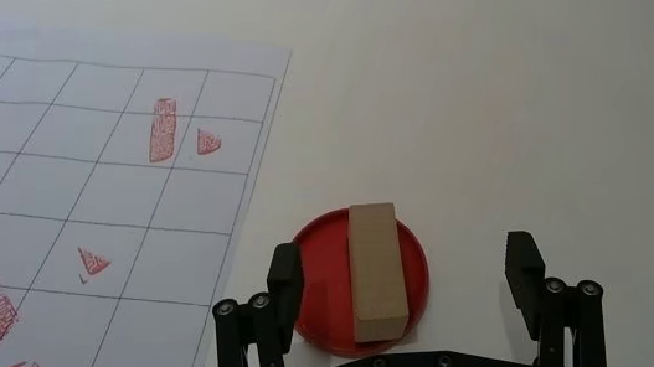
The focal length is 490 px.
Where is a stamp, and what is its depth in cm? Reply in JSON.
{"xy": [372, 272], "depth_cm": 18.8}
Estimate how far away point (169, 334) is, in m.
0.205
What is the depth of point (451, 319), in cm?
21.7
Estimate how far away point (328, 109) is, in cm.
28.3
